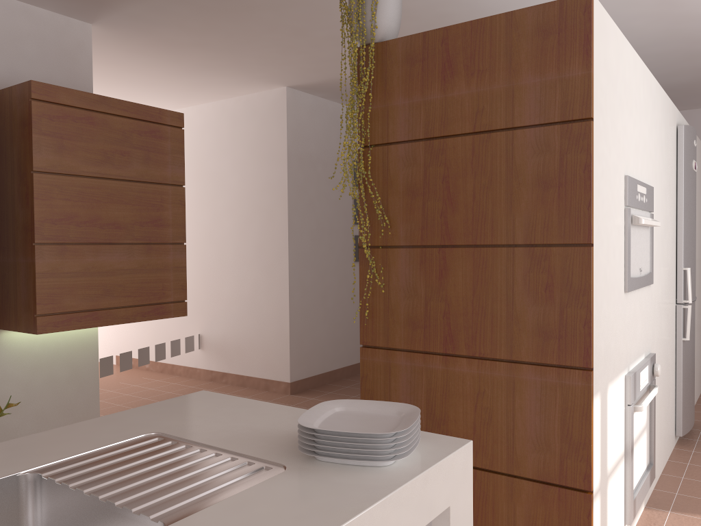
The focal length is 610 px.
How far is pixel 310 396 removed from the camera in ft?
16.1

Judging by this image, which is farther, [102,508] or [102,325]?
[102,325]

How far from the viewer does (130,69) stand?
4387mm

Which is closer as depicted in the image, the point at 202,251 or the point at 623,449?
the point at 623,449

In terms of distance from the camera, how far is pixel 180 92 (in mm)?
5056

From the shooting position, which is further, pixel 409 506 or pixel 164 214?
pixel 164 214

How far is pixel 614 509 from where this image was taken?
2.24 metres

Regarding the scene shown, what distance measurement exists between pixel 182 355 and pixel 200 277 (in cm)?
79

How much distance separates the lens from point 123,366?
459cm

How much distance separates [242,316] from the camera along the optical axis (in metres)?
5.24

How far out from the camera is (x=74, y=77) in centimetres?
341

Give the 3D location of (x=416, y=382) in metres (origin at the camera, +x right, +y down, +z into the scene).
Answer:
(0.25, 0.46, 2.32)

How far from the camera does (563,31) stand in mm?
1970

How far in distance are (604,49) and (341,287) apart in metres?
3.73

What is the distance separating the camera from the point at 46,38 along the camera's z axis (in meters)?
3.28

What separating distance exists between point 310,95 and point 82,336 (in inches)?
109

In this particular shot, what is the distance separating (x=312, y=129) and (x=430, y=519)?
4.40 metres

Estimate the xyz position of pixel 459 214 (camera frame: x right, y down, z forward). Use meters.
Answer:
(0.39, -0.18, 2.20)

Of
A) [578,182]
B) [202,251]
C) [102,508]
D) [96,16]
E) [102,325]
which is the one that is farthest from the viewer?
[202,251]

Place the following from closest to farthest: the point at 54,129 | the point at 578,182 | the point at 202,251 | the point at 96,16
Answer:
the point at 578,182 < the point at 54,129 < the point at 96,16 < the point at 202,251

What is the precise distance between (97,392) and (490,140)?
8.85 feet

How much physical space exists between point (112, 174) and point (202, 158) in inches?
91.4

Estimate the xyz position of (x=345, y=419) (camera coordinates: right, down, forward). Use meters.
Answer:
(-0.01, 0.31, 1.22)
